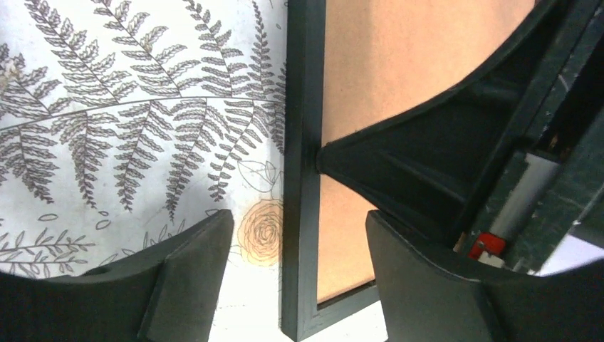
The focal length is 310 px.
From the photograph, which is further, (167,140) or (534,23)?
(167,140)

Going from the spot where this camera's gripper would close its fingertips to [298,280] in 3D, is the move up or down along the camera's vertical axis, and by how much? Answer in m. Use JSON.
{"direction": "down", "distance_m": 0.040}

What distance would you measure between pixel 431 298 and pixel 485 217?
45 mm

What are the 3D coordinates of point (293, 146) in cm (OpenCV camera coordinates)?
(-0.6, -1.5, 16.6)

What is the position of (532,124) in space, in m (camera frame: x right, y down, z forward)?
(0.073, -0.016, 0.097)

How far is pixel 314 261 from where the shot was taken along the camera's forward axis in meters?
0.17

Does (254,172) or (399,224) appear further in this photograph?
(254,172)

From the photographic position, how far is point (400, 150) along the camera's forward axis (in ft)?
0.45

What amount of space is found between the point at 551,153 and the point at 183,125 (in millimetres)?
137

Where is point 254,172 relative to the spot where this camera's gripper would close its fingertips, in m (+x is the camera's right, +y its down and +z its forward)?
(-0.024, -0.020, 0.012)

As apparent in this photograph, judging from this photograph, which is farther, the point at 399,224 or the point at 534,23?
the point at 399,224

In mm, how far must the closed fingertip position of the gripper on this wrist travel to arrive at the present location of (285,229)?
29

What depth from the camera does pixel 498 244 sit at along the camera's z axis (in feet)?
0.34

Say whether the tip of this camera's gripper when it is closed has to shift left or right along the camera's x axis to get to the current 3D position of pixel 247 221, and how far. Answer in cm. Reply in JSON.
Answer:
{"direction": "left", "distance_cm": 2.7}

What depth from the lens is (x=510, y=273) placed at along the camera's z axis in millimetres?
70

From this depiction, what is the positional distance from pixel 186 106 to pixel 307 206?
0.08 m

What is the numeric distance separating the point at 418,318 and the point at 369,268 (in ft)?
0.45

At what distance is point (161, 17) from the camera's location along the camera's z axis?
12.5 centimetres

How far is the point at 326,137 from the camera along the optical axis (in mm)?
179

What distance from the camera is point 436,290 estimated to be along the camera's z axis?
0.239 ft

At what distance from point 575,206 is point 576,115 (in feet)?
0.09

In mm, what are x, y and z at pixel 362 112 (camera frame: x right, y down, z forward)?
(39, -40, 199)

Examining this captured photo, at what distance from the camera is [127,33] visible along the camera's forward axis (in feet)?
0.39

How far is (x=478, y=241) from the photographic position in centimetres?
10.7

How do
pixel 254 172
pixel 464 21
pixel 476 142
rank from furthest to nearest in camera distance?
pixel 464 21, pixel 254 172, pixel 476 142

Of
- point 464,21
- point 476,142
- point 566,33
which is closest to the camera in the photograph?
point 566,33
